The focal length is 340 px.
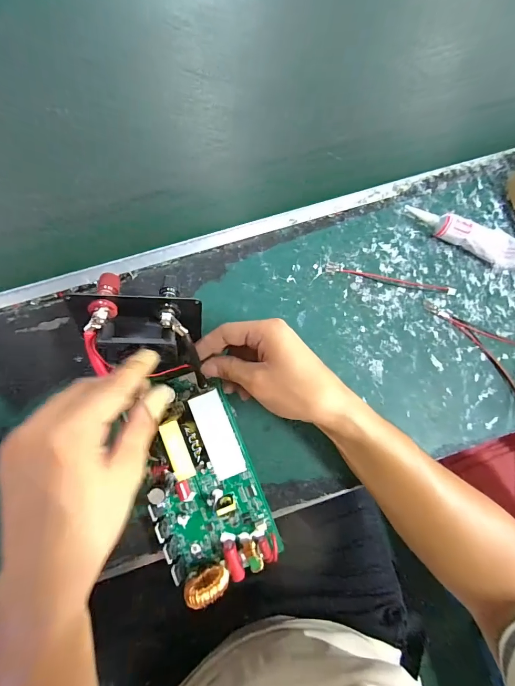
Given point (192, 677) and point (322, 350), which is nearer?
point (322, 350)

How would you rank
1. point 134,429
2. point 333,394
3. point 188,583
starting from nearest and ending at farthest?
point 134,429
point 333,394
point 188,583

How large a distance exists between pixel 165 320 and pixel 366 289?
210 millimetres

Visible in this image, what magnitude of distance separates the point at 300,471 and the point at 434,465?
118mm

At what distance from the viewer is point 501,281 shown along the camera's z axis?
0.364m

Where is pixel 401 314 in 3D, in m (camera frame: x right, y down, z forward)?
(0.149, -0.030, 0.352)

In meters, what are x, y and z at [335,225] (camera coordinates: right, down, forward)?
(0.082, -0.124, 0.360)

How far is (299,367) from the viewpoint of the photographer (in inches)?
10.11

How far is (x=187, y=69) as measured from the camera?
1029 mm

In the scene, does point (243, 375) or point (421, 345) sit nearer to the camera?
point (243, 375)

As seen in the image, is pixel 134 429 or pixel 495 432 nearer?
pixel 134 429

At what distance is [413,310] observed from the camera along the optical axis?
35.4 centimetres

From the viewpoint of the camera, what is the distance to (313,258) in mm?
354

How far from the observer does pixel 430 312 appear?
352mm

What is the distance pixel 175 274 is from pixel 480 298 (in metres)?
0.319

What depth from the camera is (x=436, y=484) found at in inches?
10.75

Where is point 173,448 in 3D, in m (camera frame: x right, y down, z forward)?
(-0.067, 0.084, 0.272)

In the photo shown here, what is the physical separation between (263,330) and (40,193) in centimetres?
88.9

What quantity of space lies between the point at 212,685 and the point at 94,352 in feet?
1.258

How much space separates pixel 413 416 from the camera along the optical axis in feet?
1.115

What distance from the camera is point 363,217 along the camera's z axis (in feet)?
1.196

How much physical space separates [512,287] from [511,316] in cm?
3.2

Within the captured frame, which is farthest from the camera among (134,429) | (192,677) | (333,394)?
(192,677)
